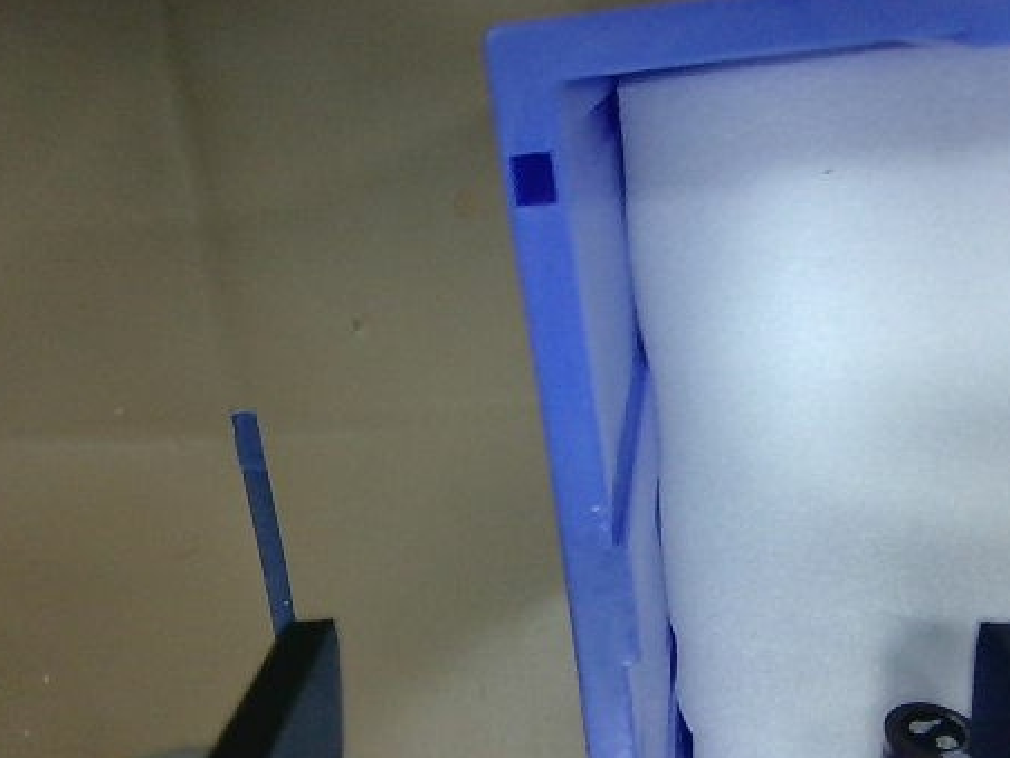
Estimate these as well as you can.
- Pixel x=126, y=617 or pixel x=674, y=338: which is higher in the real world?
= pixel x=674, y=338
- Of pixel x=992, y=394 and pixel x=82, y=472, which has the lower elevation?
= pixel x=82, y=472
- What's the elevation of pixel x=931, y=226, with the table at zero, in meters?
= 0.023
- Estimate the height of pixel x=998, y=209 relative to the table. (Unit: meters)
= 0.024
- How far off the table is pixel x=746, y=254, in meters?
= 0.026
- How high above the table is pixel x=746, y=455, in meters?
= 0.027
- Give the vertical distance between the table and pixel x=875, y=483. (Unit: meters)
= 0.025
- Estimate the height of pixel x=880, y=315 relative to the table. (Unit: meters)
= 0.024
